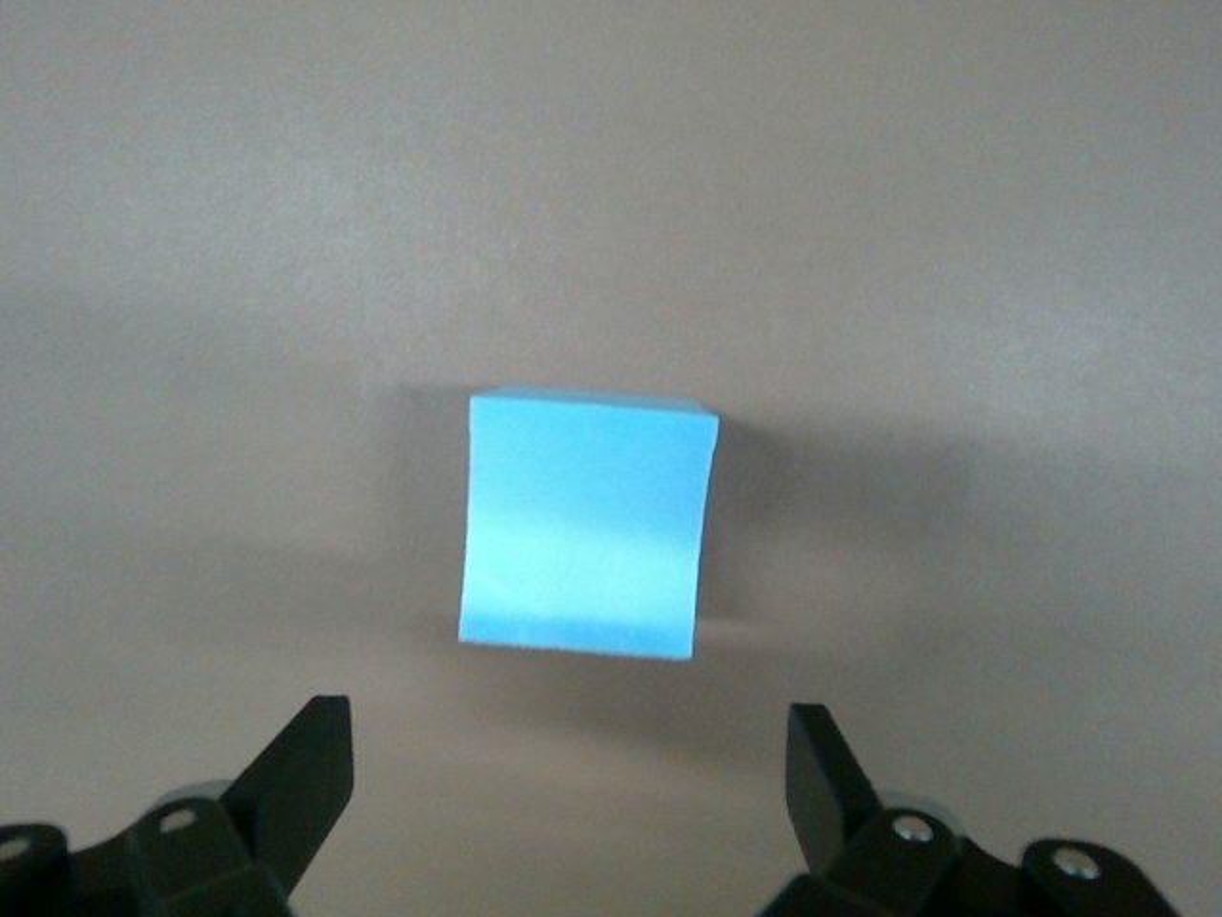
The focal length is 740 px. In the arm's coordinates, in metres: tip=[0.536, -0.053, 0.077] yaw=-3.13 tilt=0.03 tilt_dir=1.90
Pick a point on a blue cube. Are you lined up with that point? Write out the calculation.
Blue cube: at (589, 520)
Going straight down, the gripper lands at: (583, 627)
Gap right in the image ~ 0.005 m
Gap up in the image ~ 0.047 m
Image right, in the arm's axes = (cos(yaw), sin(yaw)) = (cos(-3.13), sin(-3.13)) = (-1.000, -0.012)
Image up, in the arm's axes = (-sin(yaw), cos(yaw)) = (0.012, -1.000)
Move = gap right * image right + gap up * image up = 0.005 * (-1.000, -0.012) + 0.047 * (0.012, -1.000) = (-0.004, -0.047) m
New position = tip + move = (0.536, -0.053) + (-0.004, -0.047) = (0.532, -0.100) m
Length of the move = sqrt((-0.004)**2 + (-0.047)**2) = 0.047 m
Lined up (within 0.02 m)? 0.047 >= 0.02, so no
